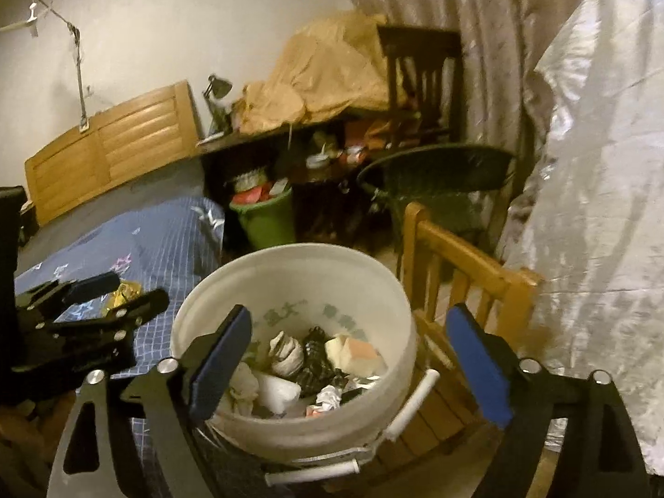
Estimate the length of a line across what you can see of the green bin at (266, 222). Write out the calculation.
Actual size ≈ 26.0 cm
Edge pixels: (242, 228), (293, 215)
Size in the image = sqrt((293 - 242)^2 + (228 - 215)^2) = 53 px
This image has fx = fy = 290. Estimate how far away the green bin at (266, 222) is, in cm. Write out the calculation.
Distance from the camera = focal length * actual size / size in the image = 290 * 26.0 / 53 = 142.3 cm
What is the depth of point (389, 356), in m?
0.338
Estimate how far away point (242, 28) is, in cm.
151.4
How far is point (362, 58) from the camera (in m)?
1.217
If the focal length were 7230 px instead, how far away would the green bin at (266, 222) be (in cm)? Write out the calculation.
Distance from the camera = focal length * actual size / size in the image = 7230 * 26.0 / 53 = 3546.8 cm
